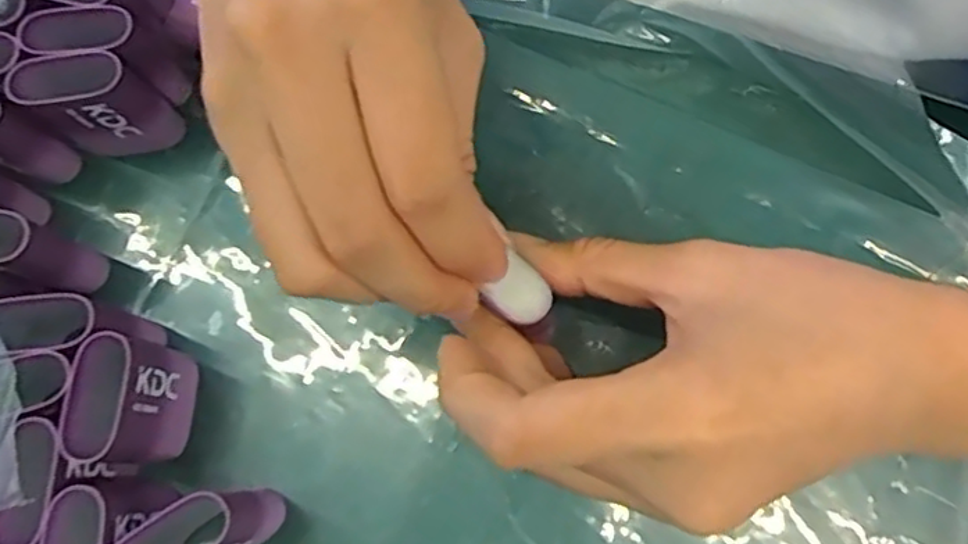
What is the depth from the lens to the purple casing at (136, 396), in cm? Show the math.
Opposite edges: (63, 397), (196, 396)
Actual span parallel to the image plane ≈ 3.9 cm
Apparent span = √((196 - 63)² + (397 - 396)²) = 133 px
Focal length ≈ 780 px
Depth = focal length · actual span / apparent span = 780 · 3.9 / 133 = 22.9 cm
